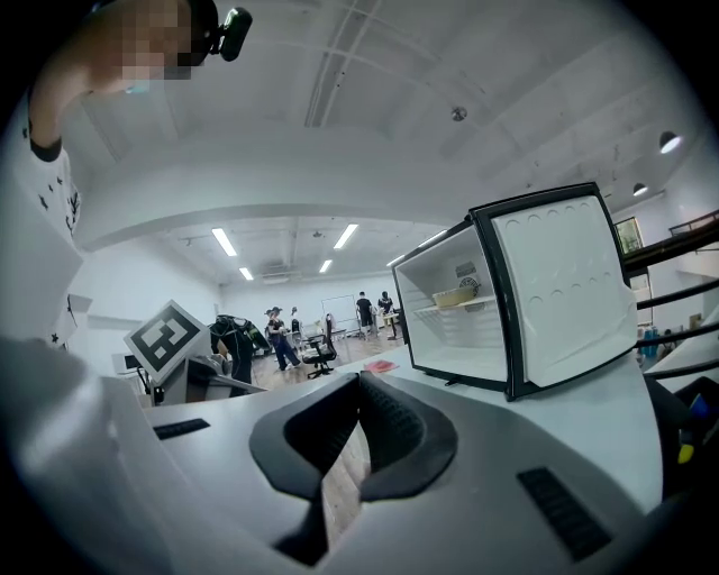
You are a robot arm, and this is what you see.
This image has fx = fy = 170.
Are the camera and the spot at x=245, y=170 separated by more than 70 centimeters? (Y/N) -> Y
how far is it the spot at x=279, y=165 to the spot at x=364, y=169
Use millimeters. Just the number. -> 962
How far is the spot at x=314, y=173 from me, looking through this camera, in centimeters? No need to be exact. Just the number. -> 152
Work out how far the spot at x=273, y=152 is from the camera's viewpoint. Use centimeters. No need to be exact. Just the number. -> 139
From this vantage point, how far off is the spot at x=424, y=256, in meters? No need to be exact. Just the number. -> 0.56
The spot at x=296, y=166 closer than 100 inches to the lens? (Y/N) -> Y
